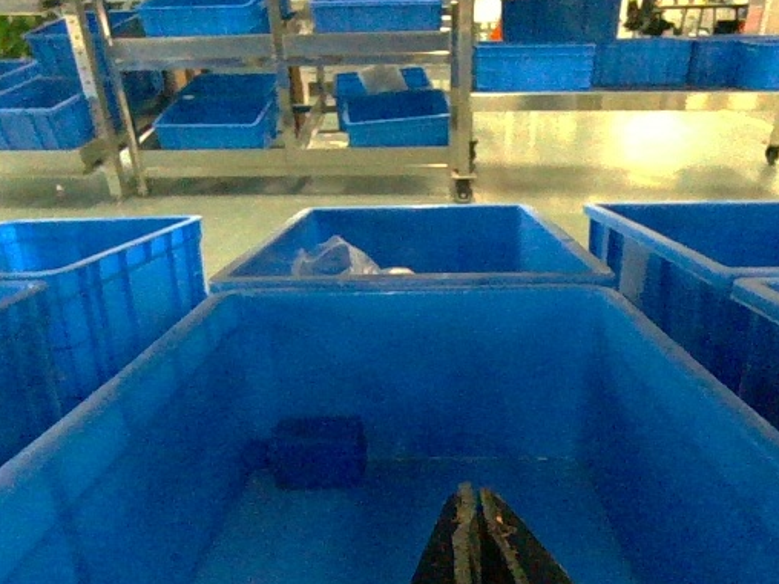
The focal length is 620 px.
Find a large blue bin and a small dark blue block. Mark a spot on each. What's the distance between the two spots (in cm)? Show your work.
Large blue bin: at (98, 459), depth ≈ 29.2 cm
Small dark blue block: at (315, 451), depth ≈ 49.5 cm
Gap in the image plane ≈ 7.1 cm
Depth gap = 49.5 - 29.2 = 20.3 cm
Total distance = √(gap in the image plane² + depth gap²) = √(7.1² + 20.3²) = 21.5 cm
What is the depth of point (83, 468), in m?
0.280
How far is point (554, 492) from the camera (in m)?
0.492
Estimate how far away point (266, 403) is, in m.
0.534
